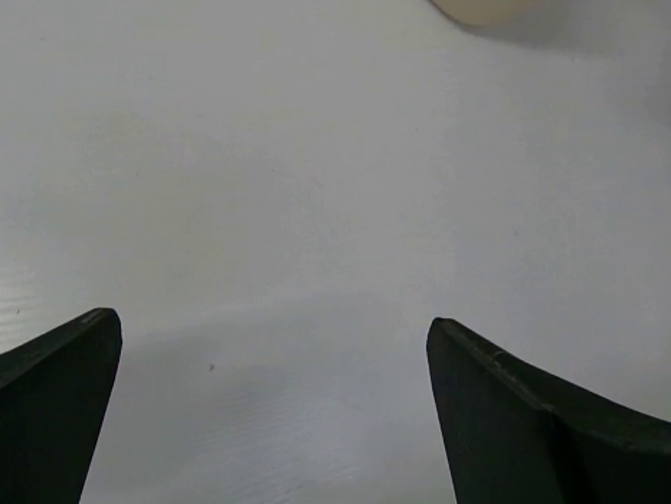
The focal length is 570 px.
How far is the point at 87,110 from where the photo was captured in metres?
0.28

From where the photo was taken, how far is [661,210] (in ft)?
1.71

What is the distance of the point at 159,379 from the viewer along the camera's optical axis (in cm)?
27.4

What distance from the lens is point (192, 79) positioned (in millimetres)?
311

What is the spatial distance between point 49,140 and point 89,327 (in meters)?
0.18

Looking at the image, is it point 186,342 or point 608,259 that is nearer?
point 186,342

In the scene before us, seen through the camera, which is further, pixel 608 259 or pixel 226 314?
pixel 608 259

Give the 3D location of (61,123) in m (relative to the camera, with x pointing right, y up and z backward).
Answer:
(-0.136, 0.064, -0.271)

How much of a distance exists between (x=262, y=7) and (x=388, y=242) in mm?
163

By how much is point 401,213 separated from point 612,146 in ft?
0.80

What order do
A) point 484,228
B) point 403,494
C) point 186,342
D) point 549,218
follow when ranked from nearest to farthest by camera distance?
point 186,342 < point 403,494 < point 484,228 < point 549,218

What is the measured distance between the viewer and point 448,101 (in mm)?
410

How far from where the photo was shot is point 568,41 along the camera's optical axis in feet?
1.62

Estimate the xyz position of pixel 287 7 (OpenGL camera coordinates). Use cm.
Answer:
(-3.0, 15.2, -35.3)

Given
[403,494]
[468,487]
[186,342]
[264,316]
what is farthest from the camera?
[403,494]

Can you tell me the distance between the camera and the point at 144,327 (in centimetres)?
27.5

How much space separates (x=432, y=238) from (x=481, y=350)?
0.27 metres

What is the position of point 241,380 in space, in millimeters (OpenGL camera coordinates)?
(-50, -68, -296)

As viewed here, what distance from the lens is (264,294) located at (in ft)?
1.02

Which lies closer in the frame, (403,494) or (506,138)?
(403,494)

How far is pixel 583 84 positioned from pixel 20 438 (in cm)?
51.2

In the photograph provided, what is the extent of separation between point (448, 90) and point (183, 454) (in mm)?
300

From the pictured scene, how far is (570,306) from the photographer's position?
0.44 meters
